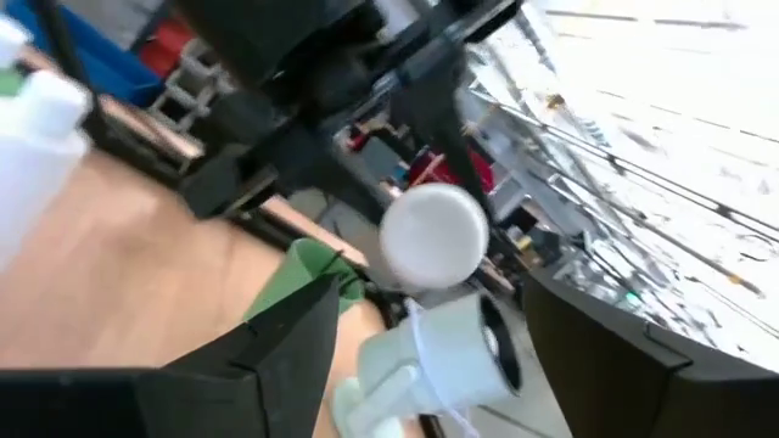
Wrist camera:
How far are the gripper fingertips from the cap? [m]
0.016
